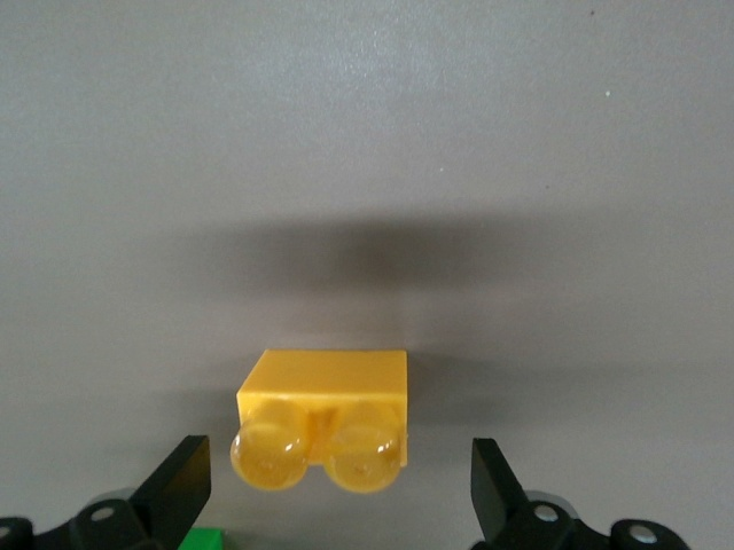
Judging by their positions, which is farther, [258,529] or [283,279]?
[258,529]

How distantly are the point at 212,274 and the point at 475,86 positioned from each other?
128 mm

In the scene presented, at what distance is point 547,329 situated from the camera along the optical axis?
189 mm

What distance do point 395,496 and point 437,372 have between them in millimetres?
72

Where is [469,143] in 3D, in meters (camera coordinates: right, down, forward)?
(0.037, -0.051, 0.167)

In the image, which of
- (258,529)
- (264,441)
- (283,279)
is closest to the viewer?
(264,441)

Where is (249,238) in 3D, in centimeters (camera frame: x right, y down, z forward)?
(-5.0, -1.7, 18.2)

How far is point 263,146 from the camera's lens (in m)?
0.17

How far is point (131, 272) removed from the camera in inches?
7.40

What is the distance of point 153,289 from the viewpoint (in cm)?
19.0

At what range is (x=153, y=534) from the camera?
11.1cm

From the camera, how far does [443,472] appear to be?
0.21 metres

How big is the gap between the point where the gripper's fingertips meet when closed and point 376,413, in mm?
23

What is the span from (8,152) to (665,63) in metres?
0.25

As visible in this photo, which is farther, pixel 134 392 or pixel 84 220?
pixel 134 392

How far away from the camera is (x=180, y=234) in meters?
0.18

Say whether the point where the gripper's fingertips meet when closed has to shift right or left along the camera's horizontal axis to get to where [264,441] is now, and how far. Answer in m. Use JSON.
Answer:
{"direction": "left", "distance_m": 0.025}

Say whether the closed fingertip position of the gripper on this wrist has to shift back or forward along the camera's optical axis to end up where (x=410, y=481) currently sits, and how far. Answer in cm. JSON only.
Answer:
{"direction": "forward", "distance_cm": 5.2}

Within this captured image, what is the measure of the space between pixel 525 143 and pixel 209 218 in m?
0.13

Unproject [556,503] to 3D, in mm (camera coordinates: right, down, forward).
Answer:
(45, 54, 106)

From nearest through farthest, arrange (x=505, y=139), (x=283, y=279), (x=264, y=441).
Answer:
(x=264, y=441)
(x=505, y=139)
(x=283, y=279)

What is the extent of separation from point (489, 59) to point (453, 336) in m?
0.11

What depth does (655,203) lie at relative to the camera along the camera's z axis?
17.2 centimetres

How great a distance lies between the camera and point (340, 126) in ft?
0.55

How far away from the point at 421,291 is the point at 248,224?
0.250ft

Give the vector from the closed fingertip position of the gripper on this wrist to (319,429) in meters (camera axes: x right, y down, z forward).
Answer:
(-0.008, -0.008, -0.004)

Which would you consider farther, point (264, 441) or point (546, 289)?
point (546, 289)
